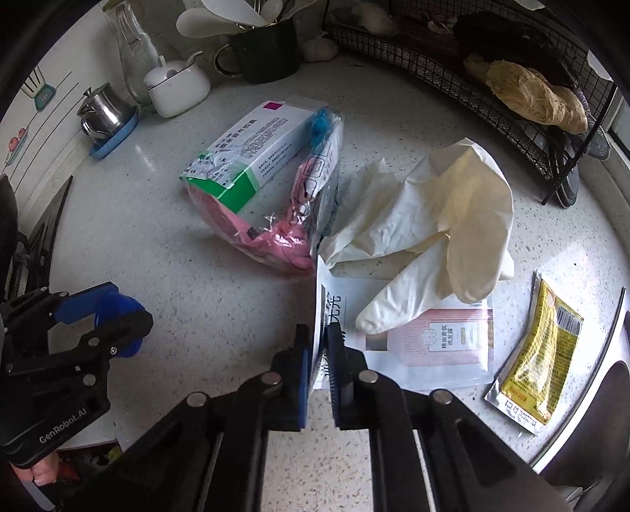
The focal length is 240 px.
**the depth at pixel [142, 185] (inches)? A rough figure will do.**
Looks like 8 inches.

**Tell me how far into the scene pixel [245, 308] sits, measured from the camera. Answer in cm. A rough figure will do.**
15 centimeters or so.

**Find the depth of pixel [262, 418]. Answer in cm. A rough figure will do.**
6 centimeters or so.

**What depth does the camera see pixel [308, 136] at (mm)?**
The depth is 198 millimeters.

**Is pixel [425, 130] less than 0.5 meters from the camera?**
Yes

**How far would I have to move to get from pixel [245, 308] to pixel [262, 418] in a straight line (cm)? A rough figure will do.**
I get 10 centimeters.

